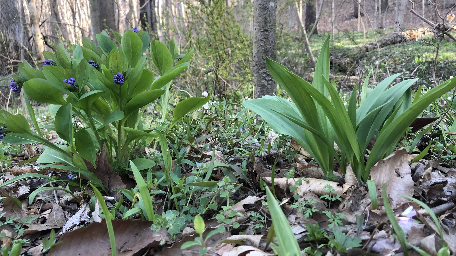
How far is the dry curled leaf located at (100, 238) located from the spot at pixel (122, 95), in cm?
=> About 19.7 cm apart.
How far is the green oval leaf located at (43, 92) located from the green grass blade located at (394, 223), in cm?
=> About 42.4 cm apart.
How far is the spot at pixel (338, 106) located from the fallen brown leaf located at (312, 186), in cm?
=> About 11.1 cm apart.
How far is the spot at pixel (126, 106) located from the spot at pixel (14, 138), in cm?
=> About 15.7 cm apart.
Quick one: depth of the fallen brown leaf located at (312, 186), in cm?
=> 41.8 cm, roughly.
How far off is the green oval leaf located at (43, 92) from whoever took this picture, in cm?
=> Roughly 41.4 cm.
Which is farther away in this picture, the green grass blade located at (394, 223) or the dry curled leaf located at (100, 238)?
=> The dry curled leaf, I'd say.
